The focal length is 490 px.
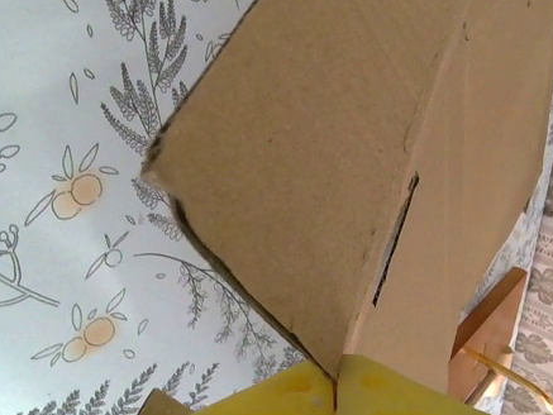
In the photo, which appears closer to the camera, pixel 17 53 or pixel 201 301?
pixel 17 53

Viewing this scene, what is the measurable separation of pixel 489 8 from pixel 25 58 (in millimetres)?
240

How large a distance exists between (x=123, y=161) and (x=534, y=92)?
1.183 ft

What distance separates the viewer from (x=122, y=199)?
0.18 metres

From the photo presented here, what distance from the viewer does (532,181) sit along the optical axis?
19.68 inches

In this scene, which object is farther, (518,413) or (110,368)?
(518,413)

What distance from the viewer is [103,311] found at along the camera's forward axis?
0.19m

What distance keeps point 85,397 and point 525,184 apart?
445 millimetres

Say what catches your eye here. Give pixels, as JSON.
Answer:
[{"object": "paper box", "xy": [347, 125]}]

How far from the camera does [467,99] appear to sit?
0.961ft

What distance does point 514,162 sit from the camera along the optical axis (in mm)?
421

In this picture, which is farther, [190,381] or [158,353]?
[190,381]

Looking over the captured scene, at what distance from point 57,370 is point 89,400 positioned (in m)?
0.02

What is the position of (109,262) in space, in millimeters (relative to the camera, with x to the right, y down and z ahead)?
(-60, 20, 184)

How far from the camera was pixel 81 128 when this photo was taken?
0.524 ft

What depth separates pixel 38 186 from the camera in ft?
0.52

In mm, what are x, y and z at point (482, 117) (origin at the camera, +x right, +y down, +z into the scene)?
(141, -62, 323)

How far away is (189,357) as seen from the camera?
0.759 feet
